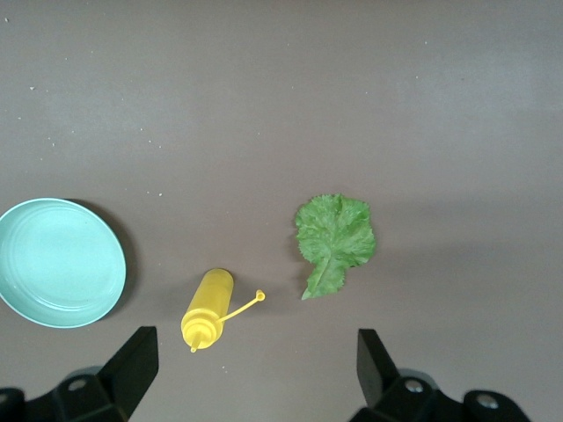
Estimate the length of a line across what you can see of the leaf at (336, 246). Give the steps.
Real span: about 14.0 cm
Edges: (332, 195), (340, 288)
Span in the image = sqrt((340 - 332)^2 + (288 - 195)^2) = 93 px
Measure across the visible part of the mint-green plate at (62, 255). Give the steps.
Real span: about 19.5 cm
Edges: (62, 200), (62, 327)
Span in the image = 327 - 200 = 127 px
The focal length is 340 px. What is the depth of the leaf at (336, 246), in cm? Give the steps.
Distance = focal length * real span / span in the image = 340 * 14.0 / 93 = 51.2 cm
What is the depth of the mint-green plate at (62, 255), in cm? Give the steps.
Distance = focal length * real span / span in the image = 340 * 19.5 / 127 = 52.2 cm
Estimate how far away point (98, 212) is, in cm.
50.1
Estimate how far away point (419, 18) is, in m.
0.45
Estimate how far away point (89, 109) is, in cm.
47.3
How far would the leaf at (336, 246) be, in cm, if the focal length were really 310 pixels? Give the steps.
Distance = focal length * real span / span in the image = 310 * 14.0 / 93 = 46.7 cm
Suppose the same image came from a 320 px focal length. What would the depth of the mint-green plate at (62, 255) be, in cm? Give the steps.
Distance = focal length * real span / span in the image = 320 * 19.5 / 127 = 49.1 cm
